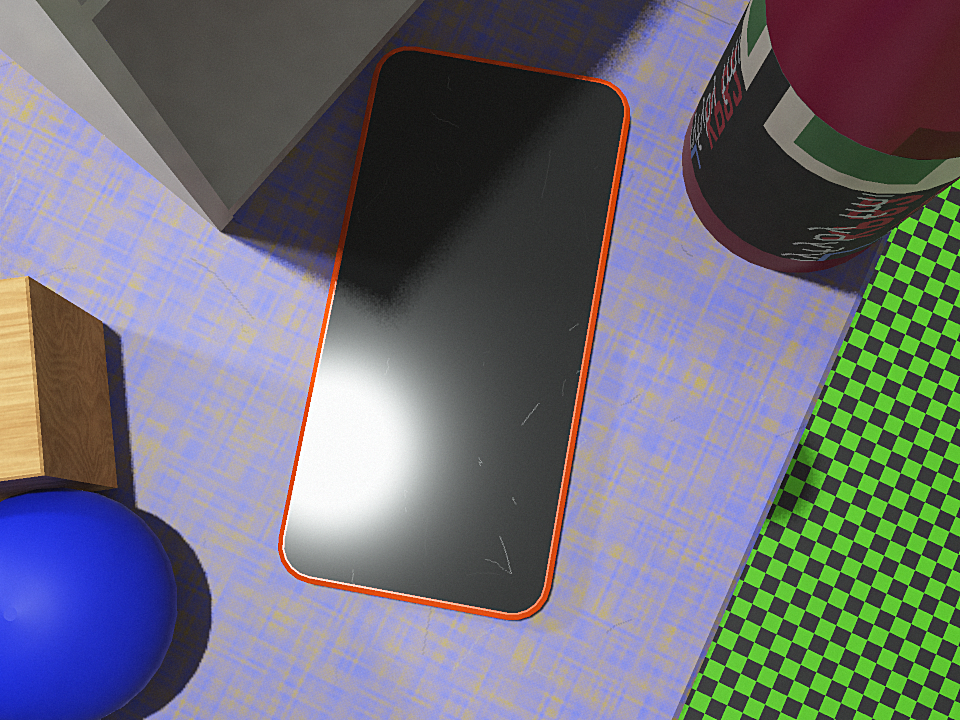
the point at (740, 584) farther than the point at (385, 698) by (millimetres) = 782
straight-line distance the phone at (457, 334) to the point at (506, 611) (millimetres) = 78
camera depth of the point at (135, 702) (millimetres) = 340
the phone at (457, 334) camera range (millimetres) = 348
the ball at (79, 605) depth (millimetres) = 287
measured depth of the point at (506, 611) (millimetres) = 336
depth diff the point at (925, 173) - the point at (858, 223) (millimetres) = -40
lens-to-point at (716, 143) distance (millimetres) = 318
